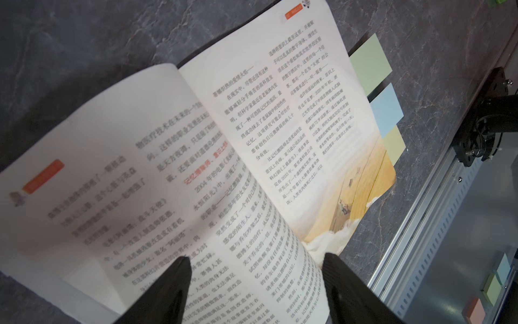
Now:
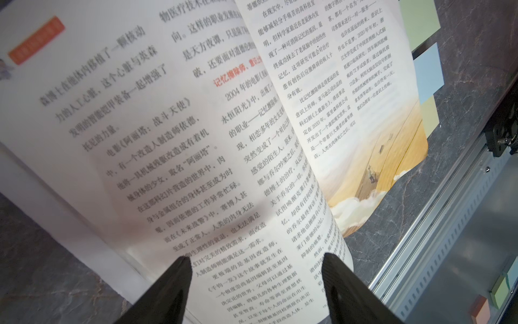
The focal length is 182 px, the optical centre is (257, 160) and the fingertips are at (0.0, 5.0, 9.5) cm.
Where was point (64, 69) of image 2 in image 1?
[65, 192]
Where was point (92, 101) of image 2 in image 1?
[89, 211]
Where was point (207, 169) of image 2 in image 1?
[185, 247]
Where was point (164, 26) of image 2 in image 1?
[140, 151]
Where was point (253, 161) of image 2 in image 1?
[224, 233]
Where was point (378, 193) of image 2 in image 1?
[352, 222]
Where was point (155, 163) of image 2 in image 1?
[143, 248]
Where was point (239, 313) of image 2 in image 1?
out of view
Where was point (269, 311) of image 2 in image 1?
out of view
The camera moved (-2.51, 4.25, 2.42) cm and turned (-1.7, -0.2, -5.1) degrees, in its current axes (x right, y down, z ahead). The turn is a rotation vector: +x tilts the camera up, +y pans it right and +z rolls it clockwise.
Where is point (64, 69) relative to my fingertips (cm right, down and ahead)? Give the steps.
Same point in image 1: (65, 192)
Lens distortion: small
Corrected for the turn = (65, 192) rotated by (1.7, 0.2, 5.1) degrees = (65, 169)
Disparity in y = 169 − 69 = 100 px
Pixels from centre = 169 − 160 = 9 px
Depth = (focal length × move down − pixels from centre × move ahead) ÷ disparity = (182 × 4.25 − 9 × 2.42) ÷ 100 = (773.5 − 21.78) ÷ 100 = 751.72 ÷ 100 = 7.5 cm
Right of the camera ≈ -8.0 cm
Down from the camera ≈ -3.6 cm
From the fingertips = (right, down, depth) − fingertips = (-8.0, -3.6, 7.5) − (0.0, 5.0, 9.5) = (-8.0, -8.6, -2.0) cm
Is that point where the fingertips would close? no
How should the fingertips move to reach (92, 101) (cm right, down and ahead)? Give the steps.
Same point in image 1: (89, 211)
Lens distortion: small
Corrected for the turn = (89, 211) rotated by (1.7, 0.2, 5.1) degrees = (88, 190)
Disparity in y = 190 − 101 = 89 px
Pixels from centre = 190 − 160 = 30 px
Depth = (focal length × move down − pixels from centre × move ahead) ÷ disparity = (182 × 4.25 − 30 × 2.42) ÷ 89 = (773.5 − 72.6) ÷ 89 = 700.9 ÷ 89 = 7.9 cm
Right of the camera ≈ -7.2 cm
Down from the camera ≈ -2.4 cm
From the fingertips = (right, down, depth) − fingertips = (-7.2, -2.4, 7.9) − (0.0, 5.0, 9.5) = (-7.2, -7.4, -1.6) cm
Is that point where the fingertips would close? no
